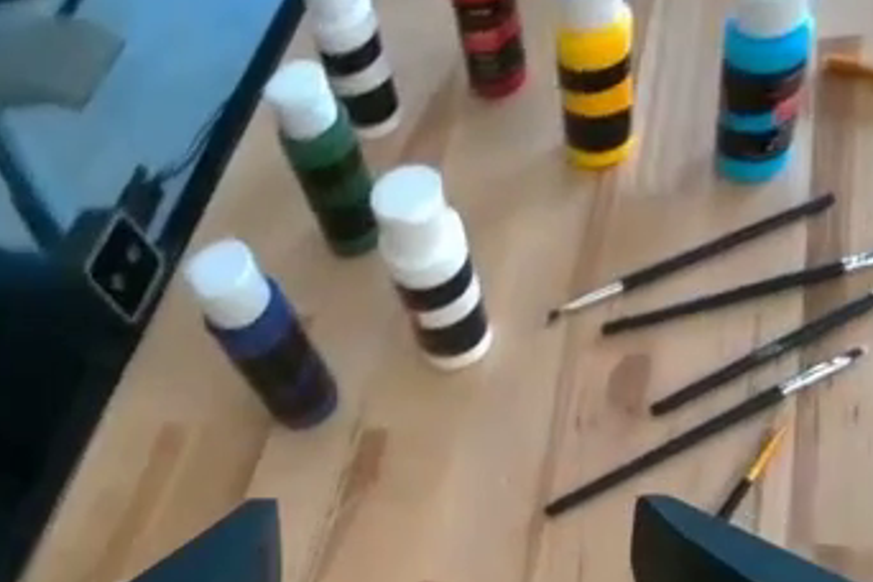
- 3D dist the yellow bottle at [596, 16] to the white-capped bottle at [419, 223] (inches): 5.2
